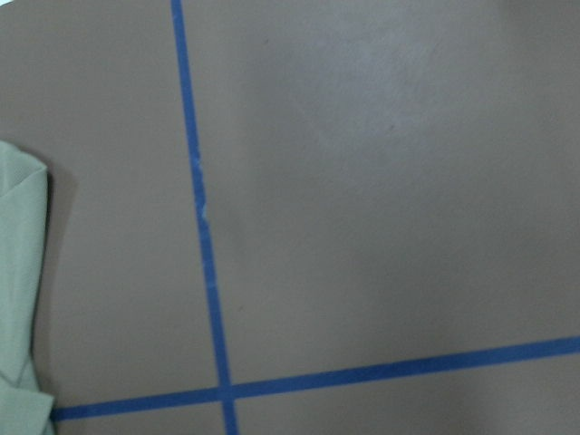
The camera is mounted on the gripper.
Report the depth value at the spot at (65, 230). Report lengths in millimeters. Number only.
Answer:
362
How far away does the spot at (487, 82) sit from the point where this was shot in millimeters? Number only.
Answer:
291
Tell me how far it is between the spot at (413, 410) and the spot at (475, 277). Report lengths in millimeters. Number only.
Answer:
94
Does the camera see the spot at (153, 152) at a greater distance than the spot at (475, 277)?
Answer:
yes
Please tell me the depth of the spot at (442, 240) as seen from the camera. Report lengths in millimeters. Number only.
Answer:
281
Quick one: depth of the spot at (413, 410) in millimeters? Number only.
Answer:
268
Taking 200 millimetres as the threshold, is the spot at (226, 191) beyond it from the camera?
Answer:
yes
